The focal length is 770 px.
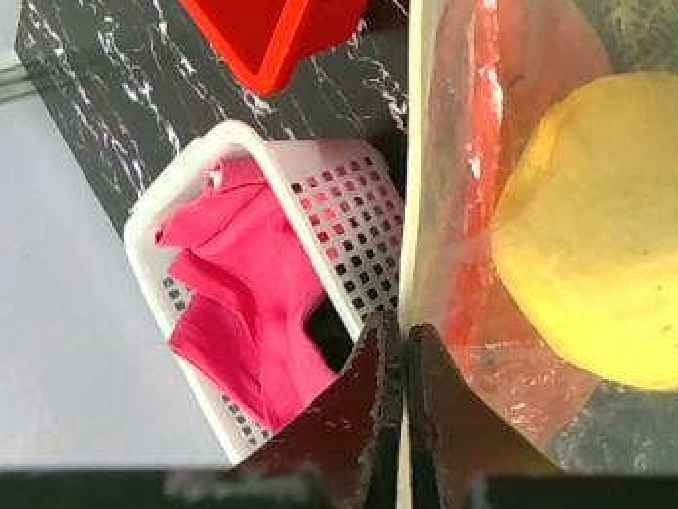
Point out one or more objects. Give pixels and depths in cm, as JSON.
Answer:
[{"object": "yellow lemon", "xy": [663, 250], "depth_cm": 17.4}]

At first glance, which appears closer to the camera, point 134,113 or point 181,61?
point 181,61

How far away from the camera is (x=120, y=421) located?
2.999ft

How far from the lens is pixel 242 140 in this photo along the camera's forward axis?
1.395 feet

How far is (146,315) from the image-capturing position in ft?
3.172

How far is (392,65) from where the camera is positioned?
1.536 feet

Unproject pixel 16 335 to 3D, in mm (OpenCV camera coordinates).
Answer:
(-359, 90, 899)

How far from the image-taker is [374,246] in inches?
18.00

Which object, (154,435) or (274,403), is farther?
(154,435)

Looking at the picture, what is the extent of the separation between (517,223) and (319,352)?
0.272 m

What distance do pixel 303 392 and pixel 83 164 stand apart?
1.866 feet

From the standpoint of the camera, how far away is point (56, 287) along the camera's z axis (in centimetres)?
93.5

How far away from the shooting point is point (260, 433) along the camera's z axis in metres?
0.638

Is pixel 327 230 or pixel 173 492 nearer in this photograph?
pixel 173 492

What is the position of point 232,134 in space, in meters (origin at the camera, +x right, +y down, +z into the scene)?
(-0.058, -0.066, 0.431)

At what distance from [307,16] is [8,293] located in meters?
0.647

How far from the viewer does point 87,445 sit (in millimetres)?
892

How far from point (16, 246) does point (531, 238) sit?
2.838ft
